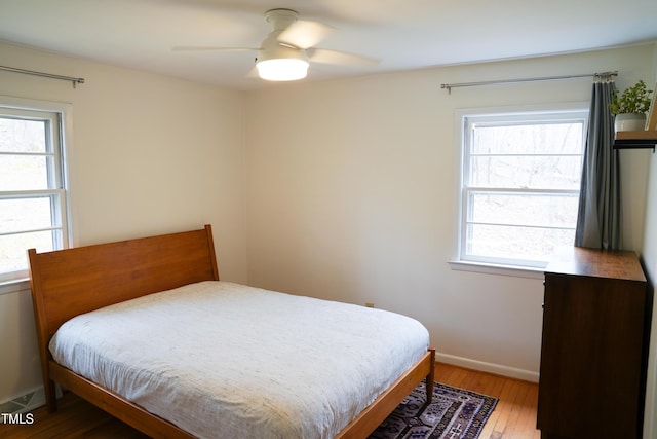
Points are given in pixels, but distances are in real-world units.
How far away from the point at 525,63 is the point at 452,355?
2.37 metres

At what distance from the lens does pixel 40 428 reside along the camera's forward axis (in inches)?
112

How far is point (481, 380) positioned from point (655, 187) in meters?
1.84

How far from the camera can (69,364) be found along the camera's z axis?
2.78m

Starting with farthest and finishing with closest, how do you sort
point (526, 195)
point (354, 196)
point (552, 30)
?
point (354, 196)
point (526, 195)
point (552, 30)

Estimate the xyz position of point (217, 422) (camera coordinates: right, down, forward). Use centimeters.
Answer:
(-50, 91, 198)

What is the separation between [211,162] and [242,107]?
72 centimetres

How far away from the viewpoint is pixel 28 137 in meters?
3.09

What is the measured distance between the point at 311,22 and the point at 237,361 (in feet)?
5.94

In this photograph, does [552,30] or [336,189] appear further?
[336,189]

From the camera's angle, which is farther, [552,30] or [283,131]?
[283,131]

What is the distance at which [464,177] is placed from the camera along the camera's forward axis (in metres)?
3.62

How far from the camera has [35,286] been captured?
2918mm

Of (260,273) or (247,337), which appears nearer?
(247,337)

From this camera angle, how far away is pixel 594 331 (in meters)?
2.33

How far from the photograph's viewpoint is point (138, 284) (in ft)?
11.7

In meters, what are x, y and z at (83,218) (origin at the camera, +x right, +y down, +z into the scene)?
(-1.85, -0.01, 3.34)

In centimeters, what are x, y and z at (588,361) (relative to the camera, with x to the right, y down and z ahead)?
(138, 75, 235)

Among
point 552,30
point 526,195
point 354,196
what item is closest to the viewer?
point 552,30

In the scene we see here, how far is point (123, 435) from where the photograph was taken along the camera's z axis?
2.75 m

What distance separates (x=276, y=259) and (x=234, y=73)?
1874 mm

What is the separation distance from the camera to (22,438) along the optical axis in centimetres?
271

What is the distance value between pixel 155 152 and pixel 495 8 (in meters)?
2.86
